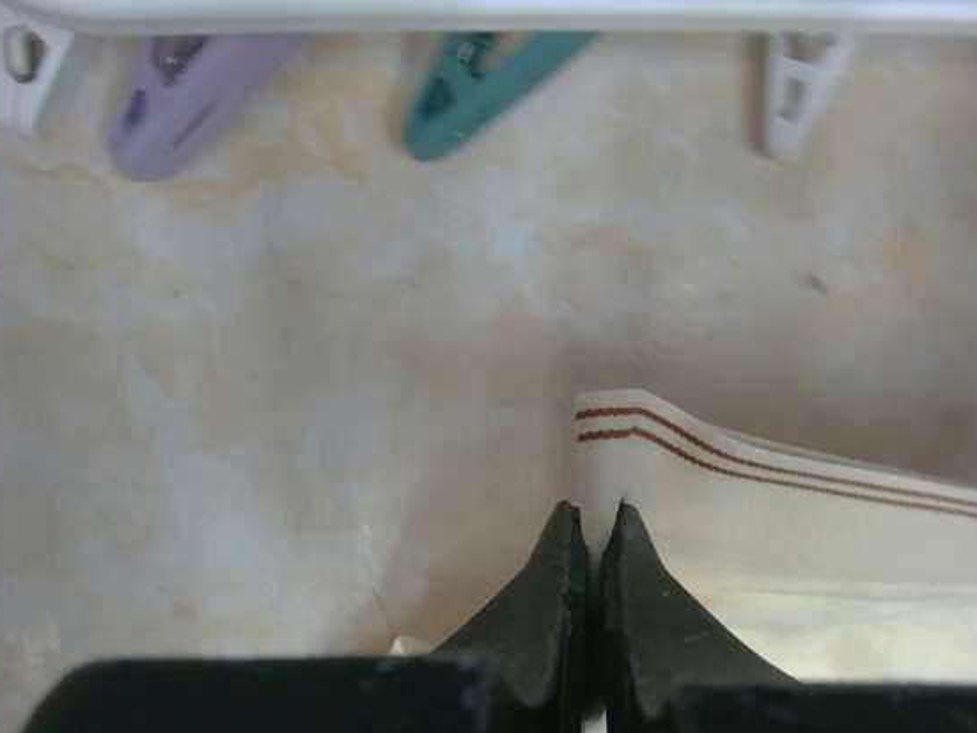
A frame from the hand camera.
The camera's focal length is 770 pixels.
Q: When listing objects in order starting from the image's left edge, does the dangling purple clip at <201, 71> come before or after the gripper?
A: Before
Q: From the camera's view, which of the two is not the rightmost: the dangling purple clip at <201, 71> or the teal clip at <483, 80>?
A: The dangling purple clip
